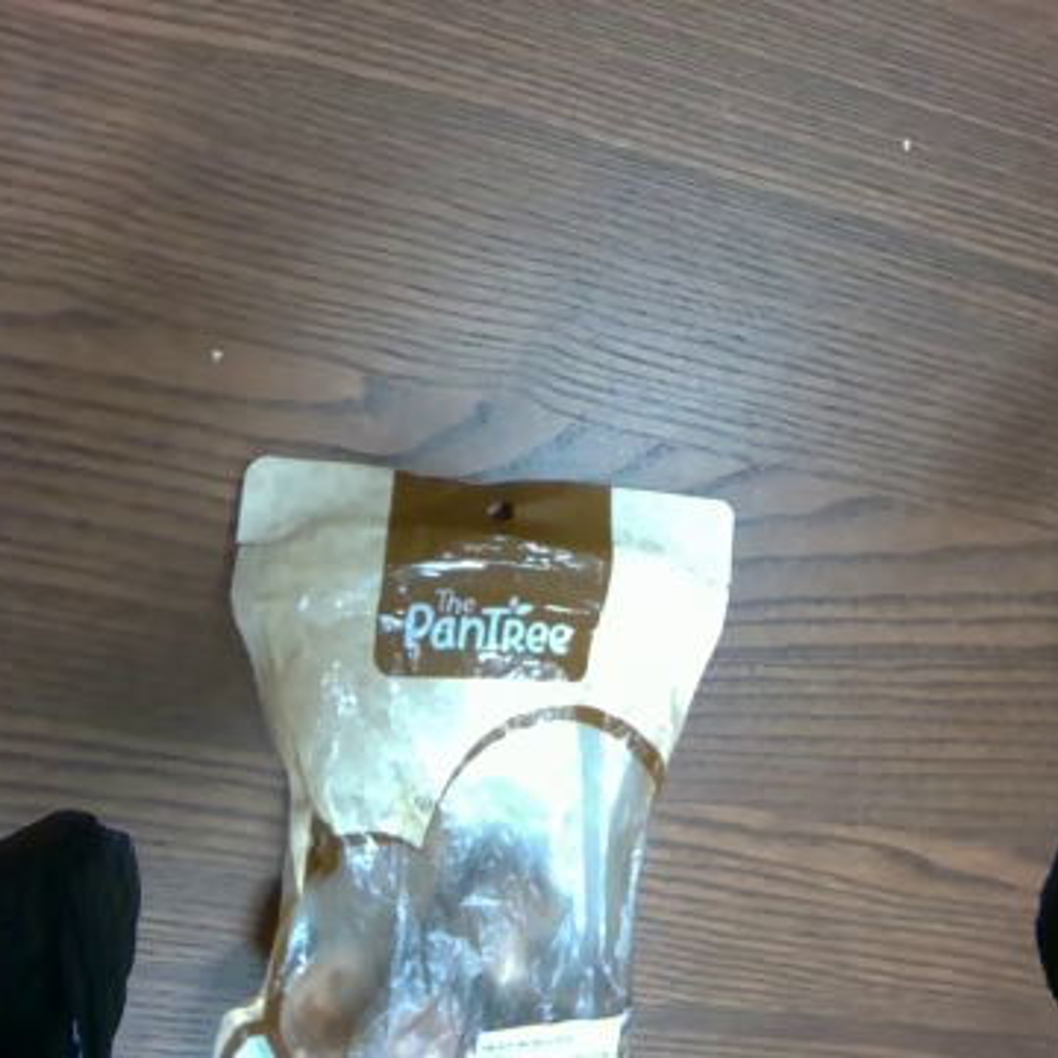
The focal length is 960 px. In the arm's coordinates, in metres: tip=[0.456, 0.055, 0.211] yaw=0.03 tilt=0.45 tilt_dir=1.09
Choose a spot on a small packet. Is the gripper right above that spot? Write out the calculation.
Small packet: pixel (480, 621)
Spot straight below the gripper: (426, 603)
Gap right in the image ~ 0.017 m
Gap up in the image ~ -0.007 m
Image right, in the arm's axes = (cos(yaw), sin(yaw)) = (cos(0.03), sin(0.03)) = (1.000, 0.030)
Image up, in the arm's axes = (-sin(yaw), cos(yaw)) = (-0.030, 1.000)
Move = gap right * image right + gap up * image up = 0.017 * (1.000, 0.030) + (-0.007) * (-0.030, 1.000) = (0.017, -0.006) m
Target = tip + move = (0.456, 0.055) + (0.017, -0.006) = (0.473, 0.049) m
Distance to move = sqrt(0.017**2 + (-0.006)**2) = 0.018 m
Lined up (within 0.02 m)? 0.018 < 0.02, so yes
